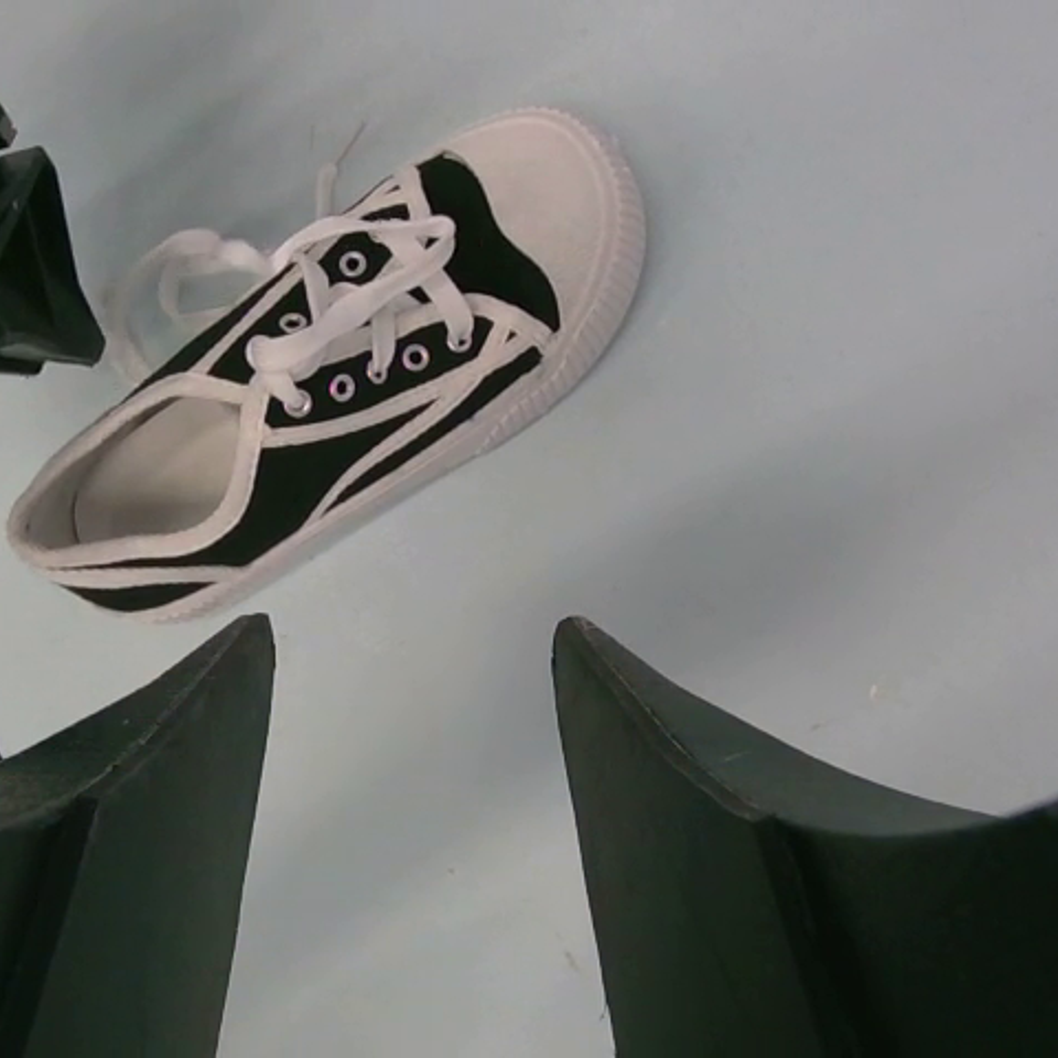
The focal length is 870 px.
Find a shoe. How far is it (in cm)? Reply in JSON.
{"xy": [430, 318], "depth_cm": 28.3}
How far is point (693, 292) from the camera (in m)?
0.316
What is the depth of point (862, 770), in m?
0.306
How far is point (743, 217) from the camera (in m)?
0.313
